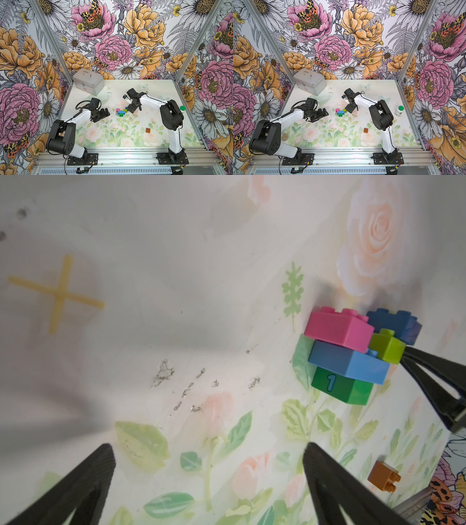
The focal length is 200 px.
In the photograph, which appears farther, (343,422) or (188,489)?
(343,422)

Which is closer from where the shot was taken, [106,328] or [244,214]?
[106,328]

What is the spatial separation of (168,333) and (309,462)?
0.315 ft

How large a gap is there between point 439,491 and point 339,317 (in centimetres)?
76.2

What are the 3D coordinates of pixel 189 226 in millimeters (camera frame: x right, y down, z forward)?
(-23, -60, 99)

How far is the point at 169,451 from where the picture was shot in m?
0.13

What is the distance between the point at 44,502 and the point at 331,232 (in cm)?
20.9

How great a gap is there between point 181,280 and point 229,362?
0.193 feet

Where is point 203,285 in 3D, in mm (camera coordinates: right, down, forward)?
(-17, -35, 111)

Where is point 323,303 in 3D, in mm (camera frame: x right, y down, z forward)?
(73, -37, 170)

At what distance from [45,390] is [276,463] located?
0.19 m

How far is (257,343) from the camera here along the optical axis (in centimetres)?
14.2

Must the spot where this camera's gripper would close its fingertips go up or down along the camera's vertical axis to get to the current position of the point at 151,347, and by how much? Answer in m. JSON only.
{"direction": "up", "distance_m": 0.049}

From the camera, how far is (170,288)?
0.331 ft

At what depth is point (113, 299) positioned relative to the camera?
0.09m

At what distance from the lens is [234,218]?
4.37 inches

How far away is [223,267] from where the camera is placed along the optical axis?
0.11 metres

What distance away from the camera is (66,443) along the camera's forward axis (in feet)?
0.30

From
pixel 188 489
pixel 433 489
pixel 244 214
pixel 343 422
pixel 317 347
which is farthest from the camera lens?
pixel 433 489

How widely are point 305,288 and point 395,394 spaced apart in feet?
0.79

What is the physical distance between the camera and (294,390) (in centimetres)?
17.8

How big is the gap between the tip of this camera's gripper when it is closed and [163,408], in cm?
4.0

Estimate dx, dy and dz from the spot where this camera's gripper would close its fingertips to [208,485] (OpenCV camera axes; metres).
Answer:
(-0.008, 0.050, 0.057)

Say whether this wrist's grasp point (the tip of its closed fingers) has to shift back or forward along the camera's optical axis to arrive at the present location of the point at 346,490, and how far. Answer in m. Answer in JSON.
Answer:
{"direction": "back", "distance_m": 0.017}

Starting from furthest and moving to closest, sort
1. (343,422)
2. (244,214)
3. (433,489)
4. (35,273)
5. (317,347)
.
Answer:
(433,489)
(343,422)
(317,347)
(244,214)
(35,273)

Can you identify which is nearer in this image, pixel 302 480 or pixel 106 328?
pixel 106 328

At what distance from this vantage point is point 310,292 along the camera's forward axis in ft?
0.52
